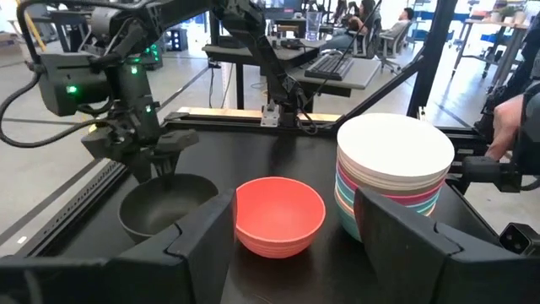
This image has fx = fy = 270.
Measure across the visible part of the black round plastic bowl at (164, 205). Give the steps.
Actual span ≈ 14.2 cm
Opposite edges: (122, 226), (198, 176)
Span in pixels = √((198 - 122)² + (226 - 176)²) = 91 px
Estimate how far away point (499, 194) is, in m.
2.073
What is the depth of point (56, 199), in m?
1.753
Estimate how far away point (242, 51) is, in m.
1.280
